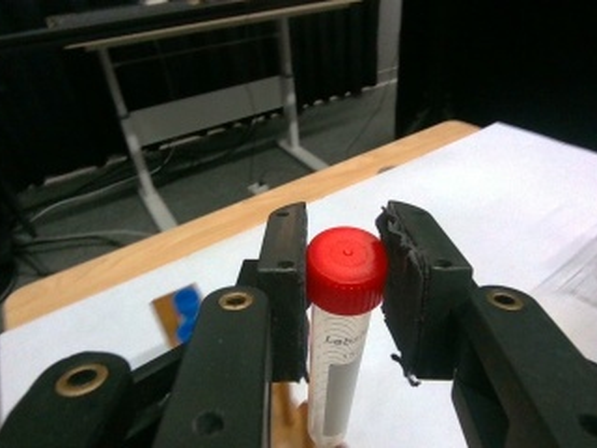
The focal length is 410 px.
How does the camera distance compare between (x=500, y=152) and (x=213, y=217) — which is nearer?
(x=213, y=217)

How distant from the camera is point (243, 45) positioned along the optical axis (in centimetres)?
206.3

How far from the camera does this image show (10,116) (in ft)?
5.932

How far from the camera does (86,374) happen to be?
61 millimetres

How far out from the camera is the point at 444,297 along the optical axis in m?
0.073

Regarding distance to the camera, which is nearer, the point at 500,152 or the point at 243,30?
the point at 500,152

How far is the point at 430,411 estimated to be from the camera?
12.12 inches

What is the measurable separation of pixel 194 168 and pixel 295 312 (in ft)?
6.710

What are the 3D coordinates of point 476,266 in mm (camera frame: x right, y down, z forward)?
(194, 46, 435)

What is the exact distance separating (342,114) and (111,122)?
129.1cm

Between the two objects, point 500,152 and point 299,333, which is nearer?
point 299,333

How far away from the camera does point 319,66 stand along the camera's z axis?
2.462 metres

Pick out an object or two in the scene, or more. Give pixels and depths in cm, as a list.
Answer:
- red cap (344,269): 8.8 cm

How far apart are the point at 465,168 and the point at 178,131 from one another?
1462 millimetres

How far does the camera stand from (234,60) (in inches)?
81.41

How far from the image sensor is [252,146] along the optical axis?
2.196 metres

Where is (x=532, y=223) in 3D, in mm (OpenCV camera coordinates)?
(287, -1, 488)

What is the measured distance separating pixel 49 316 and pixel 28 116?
1812 millimetres
